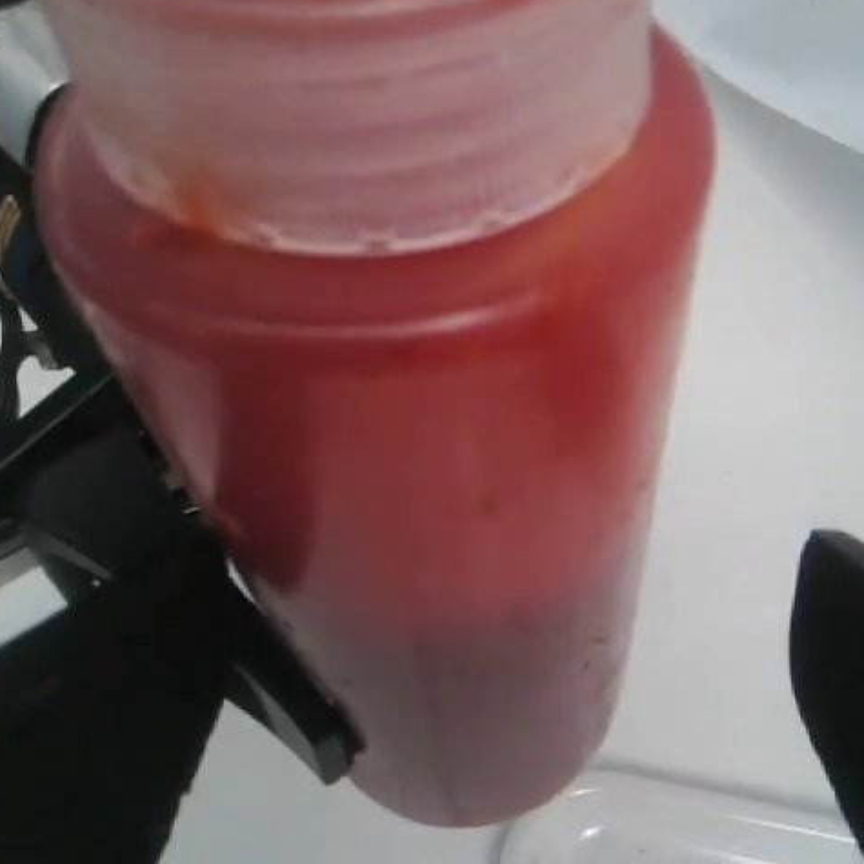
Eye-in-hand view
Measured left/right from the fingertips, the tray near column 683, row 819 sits 5.9 cm right.
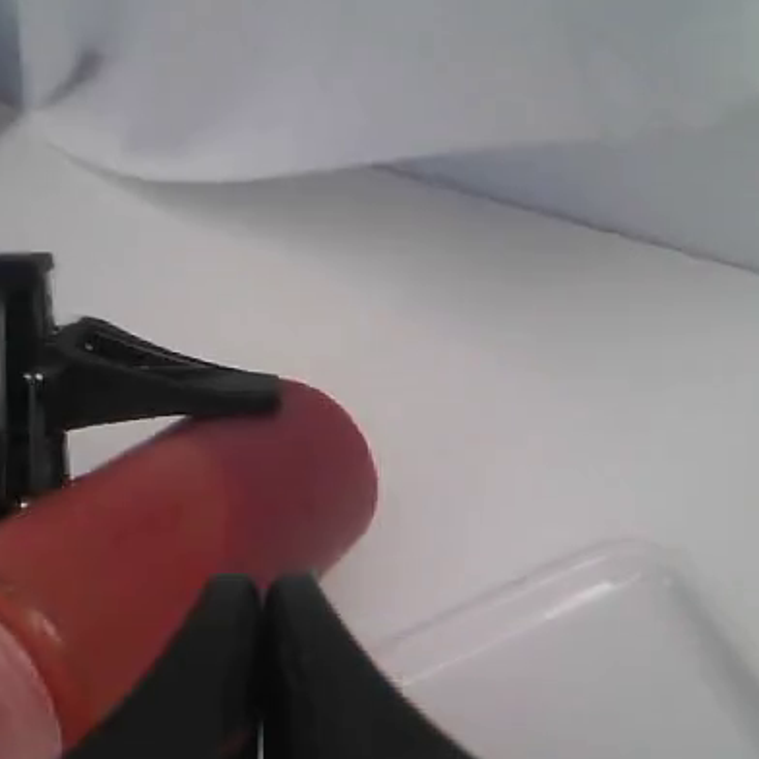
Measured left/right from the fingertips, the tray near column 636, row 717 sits 14.3 cm right.
